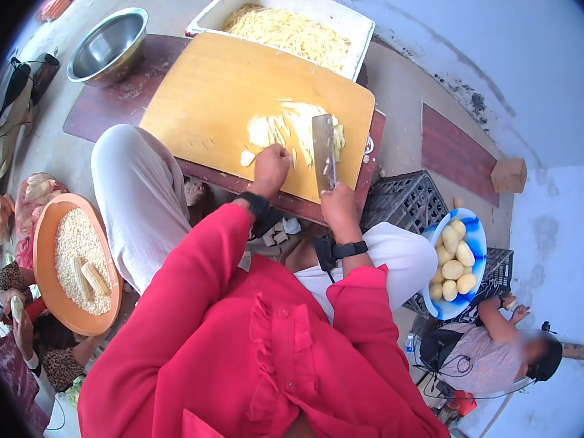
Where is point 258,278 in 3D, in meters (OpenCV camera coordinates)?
(-0.058, 0.102, 0.379)

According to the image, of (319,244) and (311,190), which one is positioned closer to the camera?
(319,244)

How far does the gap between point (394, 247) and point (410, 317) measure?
0.844 meters

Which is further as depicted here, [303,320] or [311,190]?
[311,190]

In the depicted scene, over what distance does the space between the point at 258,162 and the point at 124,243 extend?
30.4 centimetres

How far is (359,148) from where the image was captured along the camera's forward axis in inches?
23.02

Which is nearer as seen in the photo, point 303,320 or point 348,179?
point 303,320

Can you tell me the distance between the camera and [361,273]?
37.4cm

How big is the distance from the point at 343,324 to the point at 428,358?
743 mm

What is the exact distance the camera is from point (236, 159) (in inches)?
20.09

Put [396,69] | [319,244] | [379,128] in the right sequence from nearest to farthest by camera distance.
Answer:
[319,244] < [379,128] < [396,69]

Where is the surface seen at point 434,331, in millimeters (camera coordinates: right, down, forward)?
(630, 507, 766)

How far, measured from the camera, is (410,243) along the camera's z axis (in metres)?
0.422

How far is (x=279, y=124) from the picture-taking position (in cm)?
53.0

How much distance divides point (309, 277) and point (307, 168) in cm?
26.4

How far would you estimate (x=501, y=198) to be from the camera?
118.2 cm

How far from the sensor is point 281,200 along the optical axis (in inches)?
21.36

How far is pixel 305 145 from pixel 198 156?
0.263 m

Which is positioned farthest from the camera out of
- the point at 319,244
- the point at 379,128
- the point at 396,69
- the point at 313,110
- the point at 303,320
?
the point at 396,69

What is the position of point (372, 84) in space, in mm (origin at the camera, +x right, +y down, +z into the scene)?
(382, -670, 909)

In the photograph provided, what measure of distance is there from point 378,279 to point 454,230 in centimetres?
44.3

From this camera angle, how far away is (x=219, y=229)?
331 millimetres

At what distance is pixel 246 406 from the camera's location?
0.129 m
